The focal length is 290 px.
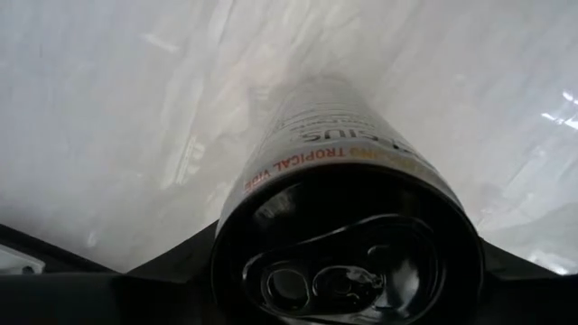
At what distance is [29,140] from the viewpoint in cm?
21.9

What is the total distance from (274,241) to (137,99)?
184mm

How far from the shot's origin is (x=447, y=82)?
0.190 metres

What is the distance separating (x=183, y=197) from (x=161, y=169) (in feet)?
0.090

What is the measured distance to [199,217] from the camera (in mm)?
234

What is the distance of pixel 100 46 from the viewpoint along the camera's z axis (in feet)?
0.635

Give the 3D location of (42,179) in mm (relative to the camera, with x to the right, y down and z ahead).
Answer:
(-198, 11, 230)

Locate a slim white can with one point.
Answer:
[334,135]

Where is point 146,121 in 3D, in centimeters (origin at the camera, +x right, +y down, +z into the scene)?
(-10.4, -3.2, 20.9)

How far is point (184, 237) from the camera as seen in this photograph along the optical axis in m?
0.242

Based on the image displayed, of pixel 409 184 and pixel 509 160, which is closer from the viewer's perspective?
pixel 409 184

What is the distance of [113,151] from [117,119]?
0.084 feet

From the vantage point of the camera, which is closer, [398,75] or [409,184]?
[409,184]

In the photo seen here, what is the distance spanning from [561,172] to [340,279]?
228mm

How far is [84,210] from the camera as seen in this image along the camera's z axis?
0.781 feet

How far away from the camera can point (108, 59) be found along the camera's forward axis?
196mm

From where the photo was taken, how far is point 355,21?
18.1cm
